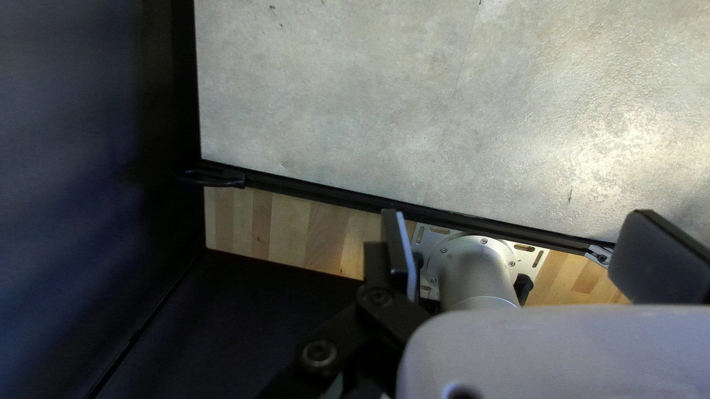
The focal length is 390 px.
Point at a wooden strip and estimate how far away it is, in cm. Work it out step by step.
Location: (289, 208)
Opposite edges: (270, 227), (307, 233)
Size in the image = √((307 − 270)² + (233 − 227)²) = 37 px
Actual size ≈ 5.6 cm
Depth = focal length × actual size ÷ size in the image = 390 × 5.6 ÷ 37 = 59.0 cm
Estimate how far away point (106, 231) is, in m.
0.595
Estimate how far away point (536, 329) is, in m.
0.076
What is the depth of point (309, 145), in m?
0.498
